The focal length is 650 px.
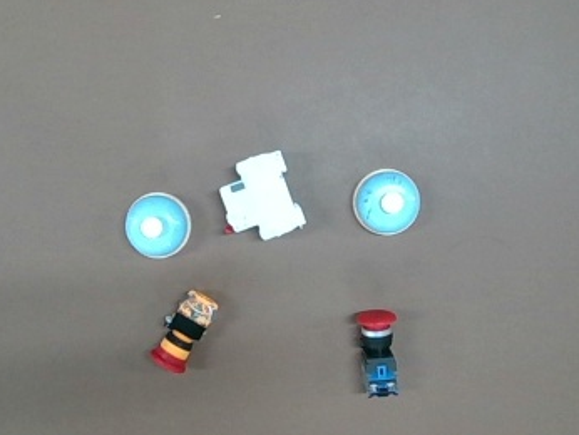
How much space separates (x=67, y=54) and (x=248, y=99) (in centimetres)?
18.3

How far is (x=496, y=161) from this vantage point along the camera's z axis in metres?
0.643

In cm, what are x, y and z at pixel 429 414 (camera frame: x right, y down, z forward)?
(14.1, 19.9, 65.5)

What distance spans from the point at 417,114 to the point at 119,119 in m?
0.293

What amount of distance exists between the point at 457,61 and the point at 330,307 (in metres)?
0.273

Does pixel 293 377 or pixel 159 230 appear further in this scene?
pixel 293 377

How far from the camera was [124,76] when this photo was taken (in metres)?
0.633

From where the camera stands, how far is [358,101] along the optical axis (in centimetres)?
63.8

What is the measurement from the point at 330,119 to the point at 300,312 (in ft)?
0.633

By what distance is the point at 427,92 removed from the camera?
2.095 ft

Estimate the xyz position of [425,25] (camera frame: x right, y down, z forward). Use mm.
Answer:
(133, -187, 635)

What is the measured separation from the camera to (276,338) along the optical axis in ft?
2.129

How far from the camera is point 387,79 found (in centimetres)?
63.7

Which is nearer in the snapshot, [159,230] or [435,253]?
[159,230]

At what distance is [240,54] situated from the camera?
0.634 metres

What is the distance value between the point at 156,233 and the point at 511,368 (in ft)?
1.238

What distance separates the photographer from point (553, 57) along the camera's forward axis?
25.11 inches

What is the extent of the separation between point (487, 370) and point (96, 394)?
396mm

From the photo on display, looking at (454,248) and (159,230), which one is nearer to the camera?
(159,230)

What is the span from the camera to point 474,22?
2.085 ft

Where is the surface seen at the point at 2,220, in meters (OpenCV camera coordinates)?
(-0.286, 0.003, 0.639)
